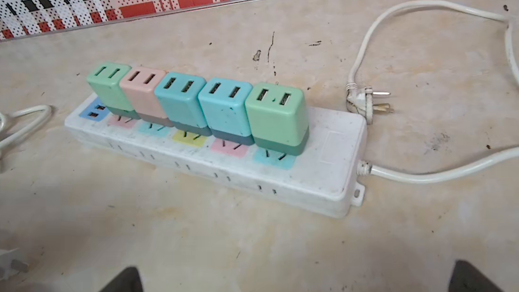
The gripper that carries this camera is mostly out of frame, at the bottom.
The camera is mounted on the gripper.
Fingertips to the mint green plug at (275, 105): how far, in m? about 0.138 metres
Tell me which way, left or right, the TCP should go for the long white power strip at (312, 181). right
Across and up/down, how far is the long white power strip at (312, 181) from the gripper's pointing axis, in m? right by 0.016 metres / down by 0.060 metres
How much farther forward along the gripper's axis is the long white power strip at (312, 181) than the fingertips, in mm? about 121 millimetres
